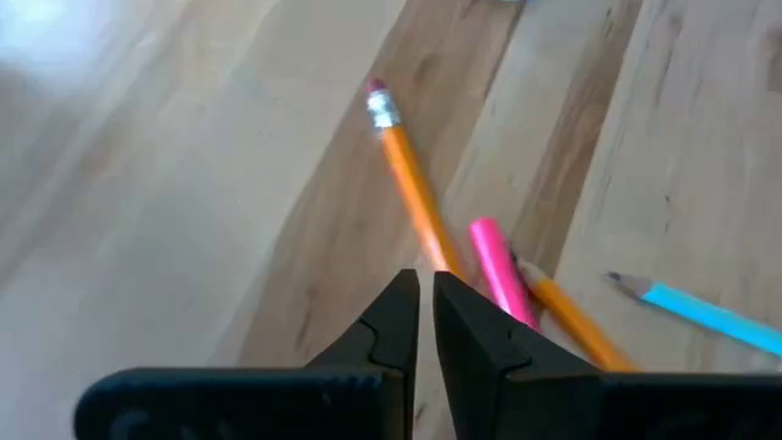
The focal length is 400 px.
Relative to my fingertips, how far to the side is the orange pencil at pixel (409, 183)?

0.5cm to the left.

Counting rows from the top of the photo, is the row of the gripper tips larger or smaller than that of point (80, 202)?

Larger.

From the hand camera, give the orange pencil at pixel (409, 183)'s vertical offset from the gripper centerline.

2.3cm up.

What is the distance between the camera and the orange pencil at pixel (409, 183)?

About 13.4cm.

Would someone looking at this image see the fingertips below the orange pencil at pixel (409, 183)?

Yes.

